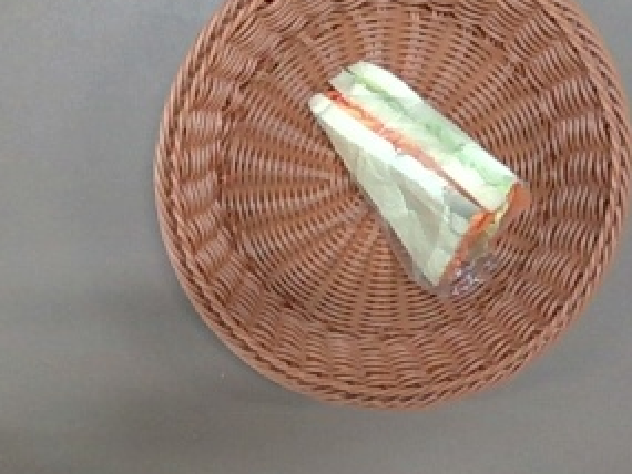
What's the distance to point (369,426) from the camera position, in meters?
0.610 m
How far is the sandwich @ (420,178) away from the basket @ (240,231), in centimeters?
14.8 cm
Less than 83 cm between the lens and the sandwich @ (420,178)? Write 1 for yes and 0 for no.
1
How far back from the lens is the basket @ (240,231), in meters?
0.574 m
